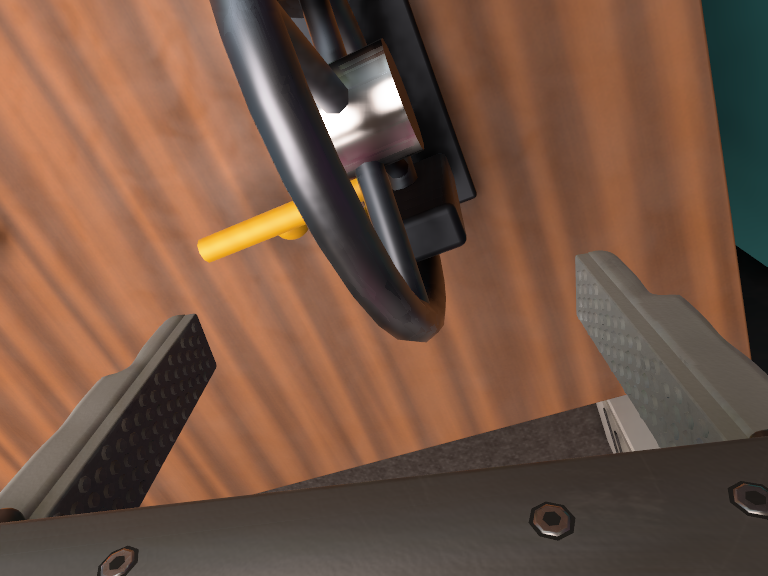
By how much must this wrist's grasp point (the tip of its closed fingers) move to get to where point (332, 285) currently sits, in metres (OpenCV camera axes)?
(-0.037, -0.009, 0.216)

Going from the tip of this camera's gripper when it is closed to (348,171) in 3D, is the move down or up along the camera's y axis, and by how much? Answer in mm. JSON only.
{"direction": "up", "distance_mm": 53}

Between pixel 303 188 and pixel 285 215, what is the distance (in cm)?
17.7

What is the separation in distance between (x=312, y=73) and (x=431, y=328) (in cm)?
9.1

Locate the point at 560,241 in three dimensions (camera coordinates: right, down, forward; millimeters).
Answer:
(118, -31, 342)

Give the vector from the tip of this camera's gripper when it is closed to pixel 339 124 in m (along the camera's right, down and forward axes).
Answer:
(-0.016, -0.066, 0.031)

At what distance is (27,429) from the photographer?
0.454 metres

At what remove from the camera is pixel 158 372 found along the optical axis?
0.423ft

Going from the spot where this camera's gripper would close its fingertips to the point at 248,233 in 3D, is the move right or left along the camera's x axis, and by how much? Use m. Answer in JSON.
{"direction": "left", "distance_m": 0.080}

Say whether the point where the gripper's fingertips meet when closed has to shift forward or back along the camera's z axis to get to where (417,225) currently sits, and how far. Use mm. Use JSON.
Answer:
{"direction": "forward", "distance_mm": 75}

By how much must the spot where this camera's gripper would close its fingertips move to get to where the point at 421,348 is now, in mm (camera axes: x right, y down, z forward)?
(28, 38, 235)

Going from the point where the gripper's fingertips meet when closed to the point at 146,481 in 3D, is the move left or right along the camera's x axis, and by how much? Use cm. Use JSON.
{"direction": "left", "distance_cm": 5.4}

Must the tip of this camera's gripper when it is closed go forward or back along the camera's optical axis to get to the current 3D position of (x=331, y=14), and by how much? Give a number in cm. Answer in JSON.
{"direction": "forward", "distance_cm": 5.2}

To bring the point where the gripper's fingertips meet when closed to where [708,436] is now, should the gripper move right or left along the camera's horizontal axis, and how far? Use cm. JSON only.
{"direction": "right", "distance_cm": 5.2}

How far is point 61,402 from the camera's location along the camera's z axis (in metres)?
0.437

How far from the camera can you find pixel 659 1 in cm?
27.6

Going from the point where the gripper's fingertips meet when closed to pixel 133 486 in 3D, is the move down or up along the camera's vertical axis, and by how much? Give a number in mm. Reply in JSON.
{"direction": "down", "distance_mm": 36}

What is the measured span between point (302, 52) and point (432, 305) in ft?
0.324

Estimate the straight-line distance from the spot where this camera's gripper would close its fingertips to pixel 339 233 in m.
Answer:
0.034

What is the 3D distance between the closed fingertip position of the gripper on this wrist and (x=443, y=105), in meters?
0.191
